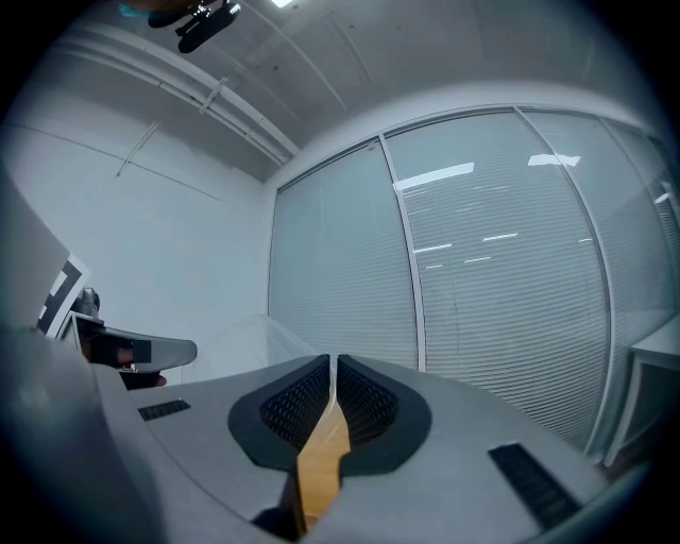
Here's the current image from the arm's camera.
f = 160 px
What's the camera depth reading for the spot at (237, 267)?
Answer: It's about 1150 millimetres away.
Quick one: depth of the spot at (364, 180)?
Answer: 944 millimetres or so.
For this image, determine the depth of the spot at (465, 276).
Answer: Around 598 millimetres.
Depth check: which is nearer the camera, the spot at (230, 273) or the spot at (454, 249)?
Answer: It looks like the spot at (454, 249) is nearer.
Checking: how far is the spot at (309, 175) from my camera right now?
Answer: It's about 1227 millimetres away.
